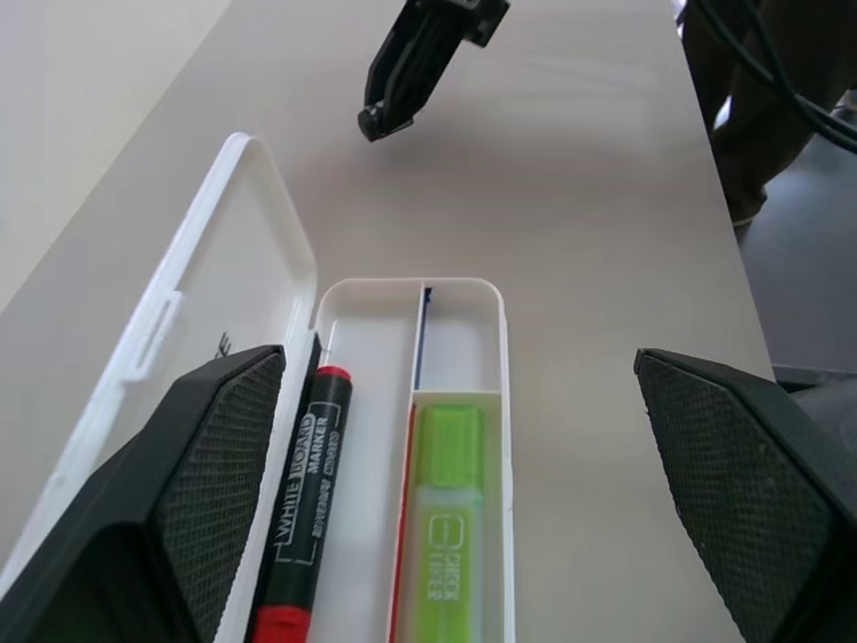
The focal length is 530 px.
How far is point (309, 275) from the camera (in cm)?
24.4
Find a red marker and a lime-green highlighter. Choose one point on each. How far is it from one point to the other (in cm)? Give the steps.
Red marker: at (301, 521), depth ~ 17.5 cm
Lime-green highlighter: at (449, 521), depth ~ 17.6 cm
Gap across the image ~ 4.9 cm
Depth gap = 17.6 - 17.5 = 0.1 cm
Straight-line distance = sqrt(gap across the image**2 + depth gap**2) = sqrt(4.9**2 + 0.1**2) = 4.9 cm
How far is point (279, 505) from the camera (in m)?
0.180
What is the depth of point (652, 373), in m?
0.098
